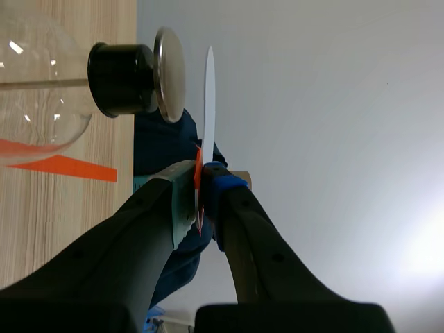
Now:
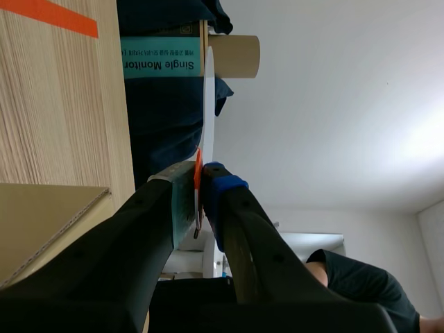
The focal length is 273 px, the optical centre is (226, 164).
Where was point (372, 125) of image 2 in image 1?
[370, 241]
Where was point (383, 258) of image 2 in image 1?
out of view
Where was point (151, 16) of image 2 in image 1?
[160, 160]
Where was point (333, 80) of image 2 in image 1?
[323, 200]
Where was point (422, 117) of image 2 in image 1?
[415, 231]
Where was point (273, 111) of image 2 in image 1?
hidden
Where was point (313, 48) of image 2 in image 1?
[300, 173]
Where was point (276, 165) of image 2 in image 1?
hidden
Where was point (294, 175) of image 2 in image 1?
hidden
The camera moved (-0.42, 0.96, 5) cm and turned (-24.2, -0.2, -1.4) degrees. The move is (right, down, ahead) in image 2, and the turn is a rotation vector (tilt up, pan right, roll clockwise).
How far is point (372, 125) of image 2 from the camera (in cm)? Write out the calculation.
In image 1: (370, 241)
Lens distortion: small
With the camera's turn undone = (370, 241) rotated by (24.2, 0.2, 1.4) degrees = (366, 127)
Parallax in x = 366 - 372 = -6 px, too small to triangulate
Depth ~ 137.4 cm
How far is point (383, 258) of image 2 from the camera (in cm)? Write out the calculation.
In image 1: out of view, so can't triangulate
Depth ~ 228.6 cm
